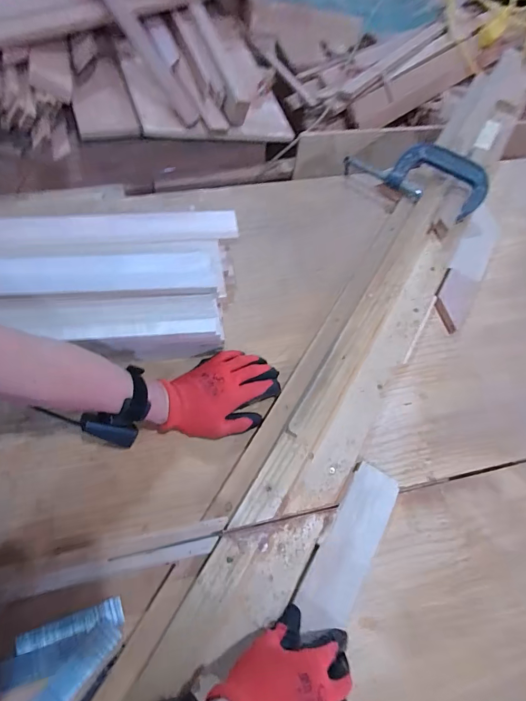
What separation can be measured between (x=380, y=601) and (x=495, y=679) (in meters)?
0.140

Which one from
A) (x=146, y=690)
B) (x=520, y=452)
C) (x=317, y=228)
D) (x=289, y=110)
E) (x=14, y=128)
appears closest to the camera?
(x=146, y=690)

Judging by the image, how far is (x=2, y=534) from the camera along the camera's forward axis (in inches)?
15.57

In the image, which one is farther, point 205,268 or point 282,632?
point 205,268

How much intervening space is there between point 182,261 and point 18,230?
27.3cm

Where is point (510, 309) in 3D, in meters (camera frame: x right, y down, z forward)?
(0.433, -0.065, 0.720)

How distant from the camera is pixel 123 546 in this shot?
0.381 m

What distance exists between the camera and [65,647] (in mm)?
356

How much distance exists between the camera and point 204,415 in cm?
47.7

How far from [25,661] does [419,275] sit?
0.779 m

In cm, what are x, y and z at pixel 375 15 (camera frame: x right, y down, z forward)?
(39.4, -122.5, 152.3)

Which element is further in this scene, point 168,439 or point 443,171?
point 443,171

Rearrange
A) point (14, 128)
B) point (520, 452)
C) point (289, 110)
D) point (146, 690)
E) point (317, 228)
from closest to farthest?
point (146, 690) → point (520, 452) → point (317, 228) → point (14, 128) → point (289, 110)

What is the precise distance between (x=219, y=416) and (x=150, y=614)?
0.241m

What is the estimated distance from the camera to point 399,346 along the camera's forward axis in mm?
609

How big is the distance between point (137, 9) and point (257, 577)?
1.369 meters

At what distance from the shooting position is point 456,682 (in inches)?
16.13

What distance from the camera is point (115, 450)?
18.40 inches

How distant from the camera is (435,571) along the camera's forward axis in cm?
46.5

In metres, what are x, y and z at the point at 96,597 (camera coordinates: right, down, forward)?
(-0.198, 0.294, 0.388)

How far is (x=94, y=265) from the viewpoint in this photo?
0.491 metres

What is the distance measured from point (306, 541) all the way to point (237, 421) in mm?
170

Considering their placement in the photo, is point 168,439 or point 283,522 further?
point 168,439
